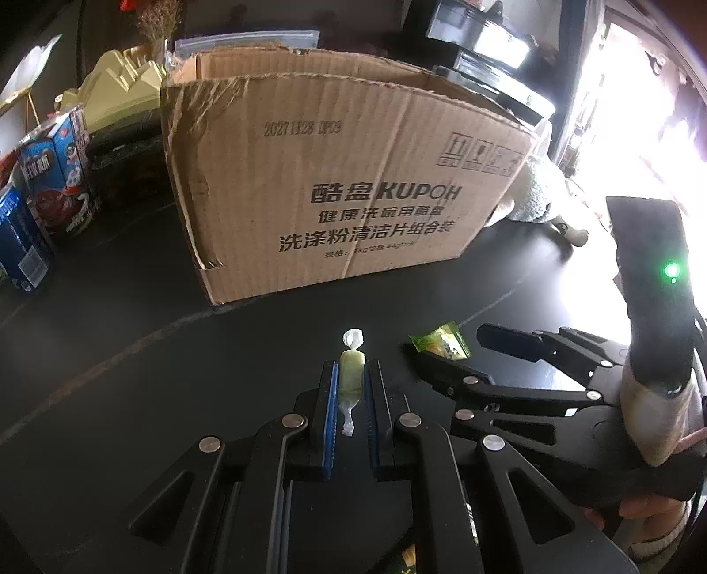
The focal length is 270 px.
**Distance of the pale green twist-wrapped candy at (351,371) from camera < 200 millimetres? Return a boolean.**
true

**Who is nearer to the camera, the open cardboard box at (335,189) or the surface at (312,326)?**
the open cardboard box at (335,189)

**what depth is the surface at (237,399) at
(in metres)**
0.147 metres

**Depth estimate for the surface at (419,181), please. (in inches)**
5.7 inches

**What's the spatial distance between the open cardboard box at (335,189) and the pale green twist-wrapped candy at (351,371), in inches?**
3.5 inches

